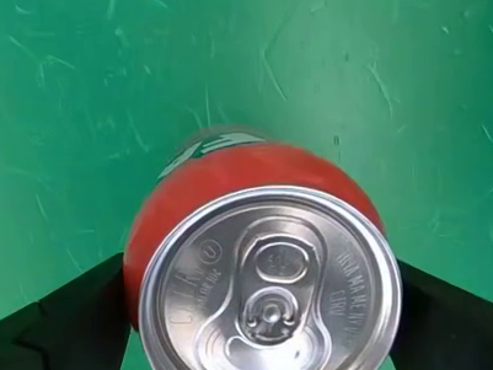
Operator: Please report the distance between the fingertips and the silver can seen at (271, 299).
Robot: 33 mm
